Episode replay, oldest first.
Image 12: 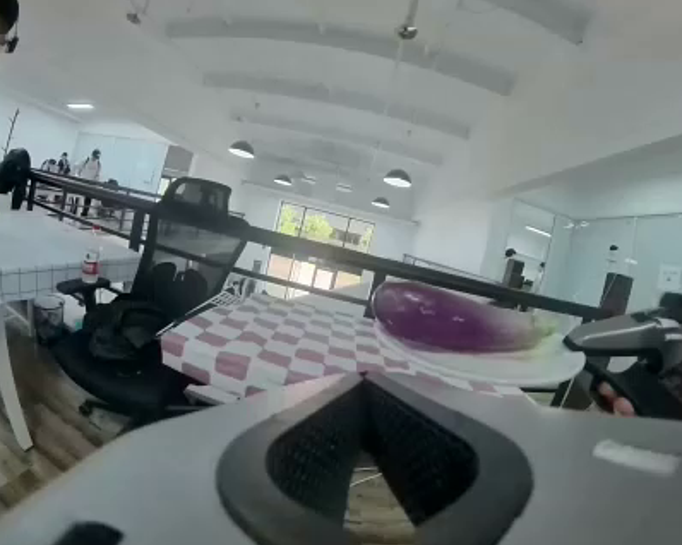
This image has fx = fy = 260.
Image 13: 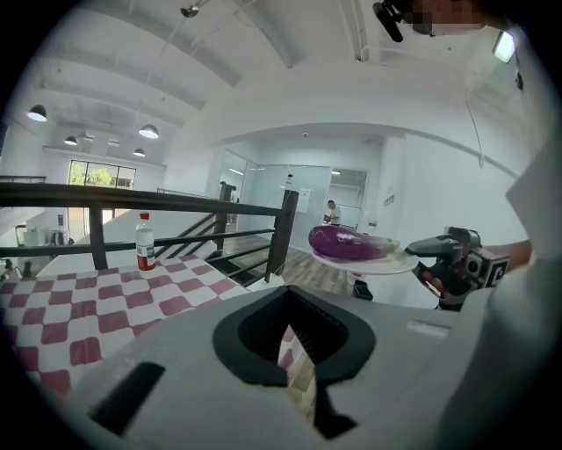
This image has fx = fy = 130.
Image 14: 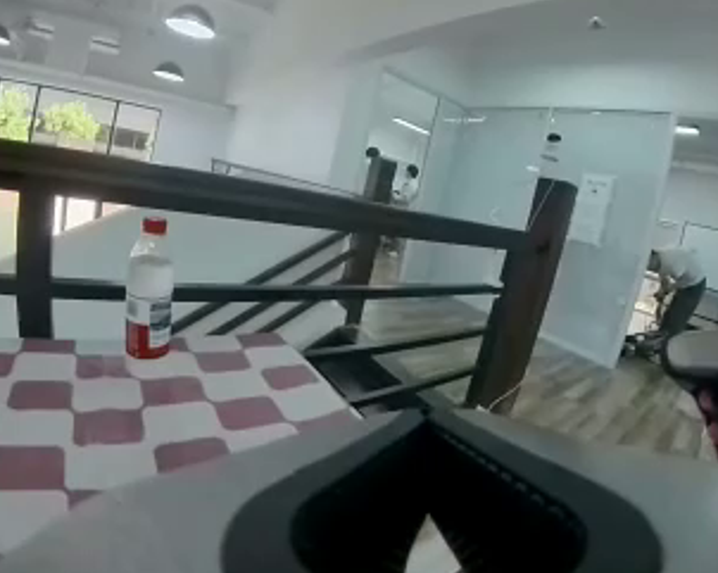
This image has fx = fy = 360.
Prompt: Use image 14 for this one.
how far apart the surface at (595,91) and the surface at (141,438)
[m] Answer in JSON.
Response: {"answer_m": 4.13}

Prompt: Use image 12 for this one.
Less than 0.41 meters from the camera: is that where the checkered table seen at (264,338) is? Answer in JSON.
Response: {"answer": false}

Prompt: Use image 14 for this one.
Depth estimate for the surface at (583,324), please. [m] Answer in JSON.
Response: {"answer_m": 3.10}

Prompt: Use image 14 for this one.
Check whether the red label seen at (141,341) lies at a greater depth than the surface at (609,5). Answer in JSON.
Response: {"answer": false}

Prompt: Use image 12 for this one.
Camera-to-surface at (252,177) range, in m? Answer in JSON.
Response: {"answer_m": 6.54}

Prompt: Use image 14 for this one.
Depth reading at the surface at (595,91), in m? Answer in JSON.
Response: {"answer_m": 2.79}

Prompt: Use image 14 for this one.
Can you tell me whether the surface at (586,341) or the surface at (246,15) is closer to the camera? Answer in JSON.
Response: {"answer": "surface at (586,341)"}

